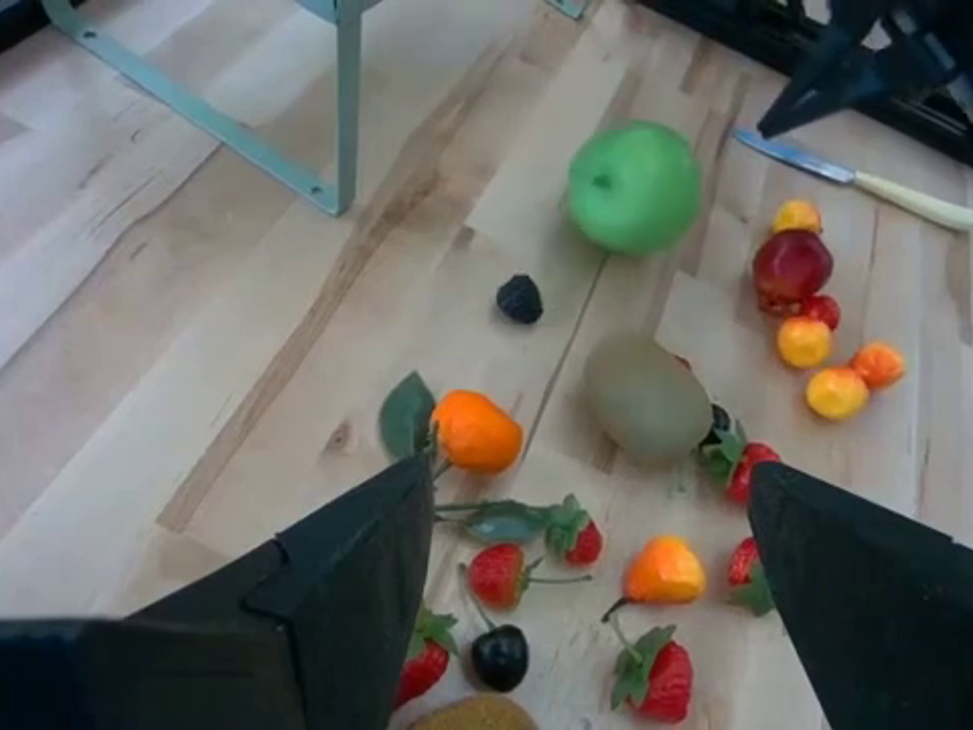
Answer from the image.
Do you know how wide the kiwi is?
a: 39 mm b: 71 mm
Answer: b
